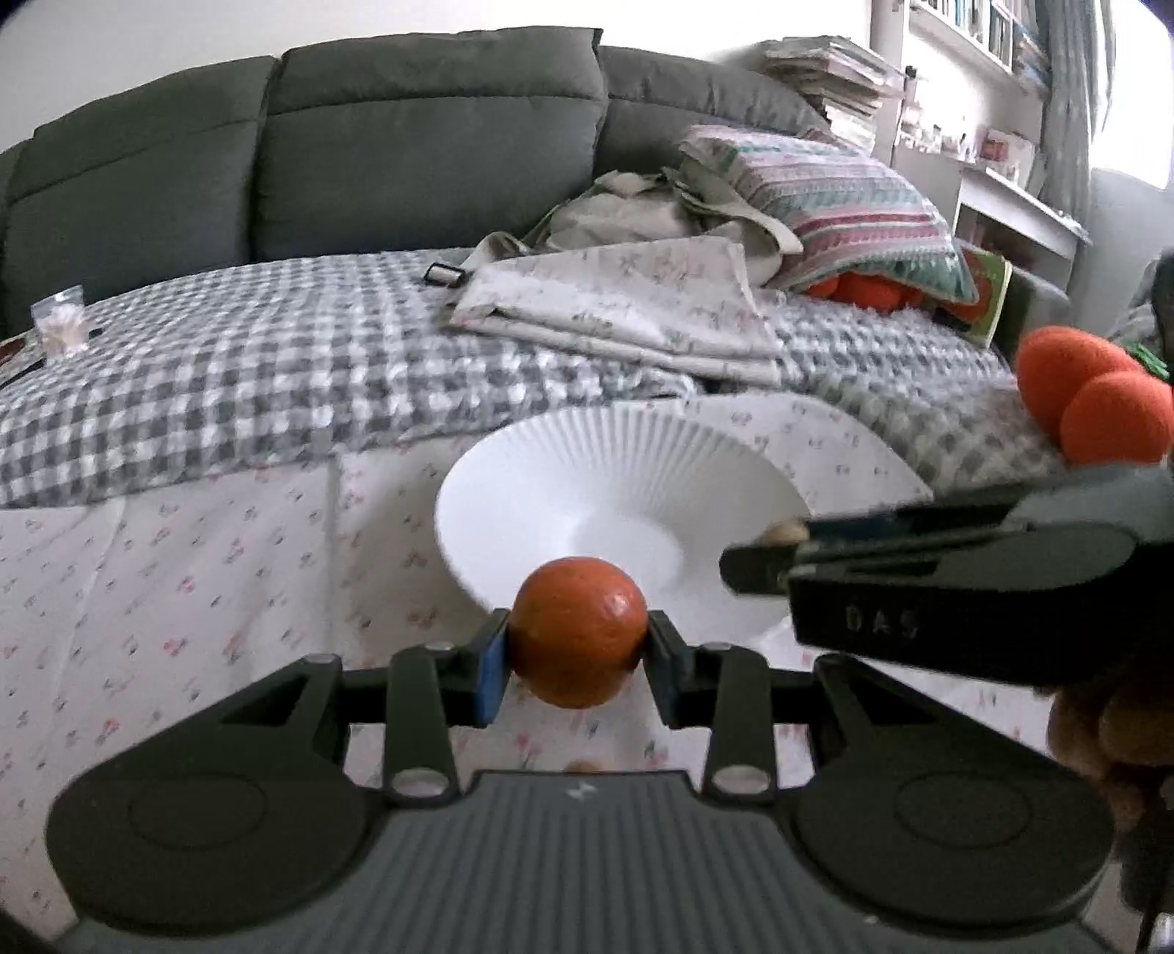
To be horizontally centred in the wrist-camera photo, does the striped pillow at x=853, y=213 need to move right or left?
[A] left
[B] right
A
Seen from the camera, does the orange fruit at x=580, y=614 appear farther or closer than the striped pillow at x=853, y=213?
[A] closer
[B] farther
A
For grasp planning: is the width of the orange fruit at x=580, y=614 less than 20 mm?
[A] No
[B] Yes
A
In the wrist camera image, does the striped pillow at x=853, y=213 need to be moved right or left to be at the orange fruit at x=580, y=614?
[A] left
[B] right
A
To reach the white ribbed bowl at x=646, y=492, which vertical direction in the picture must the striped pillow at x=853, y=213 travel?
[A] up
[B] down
B
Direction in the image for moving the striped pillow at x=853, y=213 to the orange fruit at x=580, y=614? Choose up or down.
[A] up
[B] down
B
